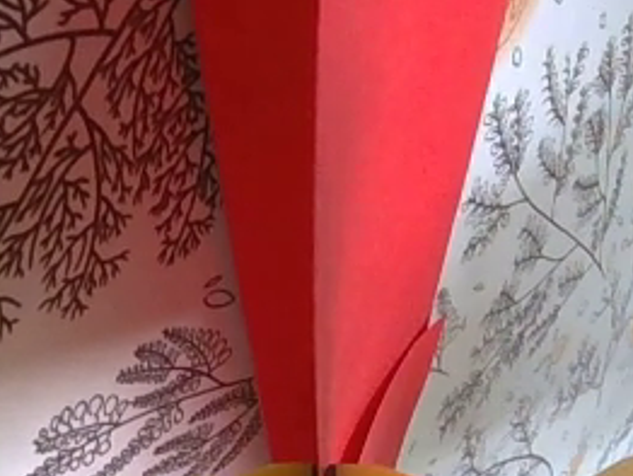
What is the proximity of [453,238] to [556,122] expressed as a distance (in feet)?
0.131

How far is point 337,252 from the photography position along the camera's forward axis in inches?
4.44

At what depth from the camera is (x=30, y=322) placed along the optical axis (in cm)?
9.7

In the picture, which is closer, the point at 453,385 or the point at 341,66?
the point at 341,66

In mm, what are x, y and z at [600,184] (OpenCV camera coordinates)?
(70, -13, 234)

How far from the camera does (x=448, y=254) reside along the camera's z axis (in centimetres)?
17.5

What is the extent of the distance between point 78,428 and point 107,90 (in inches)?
1.62

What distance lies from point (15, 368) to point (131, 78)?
0.105 feet

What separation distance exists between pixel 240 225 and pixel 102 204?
0.061 feet

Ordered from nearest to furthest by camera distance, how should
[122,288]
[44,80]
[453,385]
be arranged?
[44,80] < [122,288] < [453,385]

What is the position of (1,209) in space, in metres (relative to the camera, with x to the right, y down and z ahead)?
(-0.029, -0.003, 0.087)

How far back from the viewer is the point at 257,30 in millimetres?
92

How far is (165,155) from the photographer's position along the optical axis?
10.3 centimetres

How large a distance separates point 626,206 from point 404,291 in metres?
0.142

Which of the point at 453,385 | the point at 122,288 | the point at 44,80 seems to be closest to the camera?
the point at 44,80

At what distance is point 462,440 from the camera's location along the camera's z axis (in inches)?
8.84

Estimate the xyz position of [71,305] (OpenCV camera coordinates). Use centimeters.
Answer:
(-2.6, 0.7, 10.0)

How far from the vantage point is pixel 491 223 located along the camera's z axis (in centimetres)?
18.6

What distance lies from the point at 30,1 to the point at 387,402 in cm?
9.3

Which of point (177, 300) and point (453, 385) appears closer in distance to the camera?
point (177, 300)

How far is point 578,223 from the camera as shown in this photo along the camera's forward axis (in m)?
0.231

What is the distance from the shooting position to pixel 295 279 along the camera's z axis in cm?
11.0

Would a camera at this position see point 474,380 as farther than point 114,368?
Yes
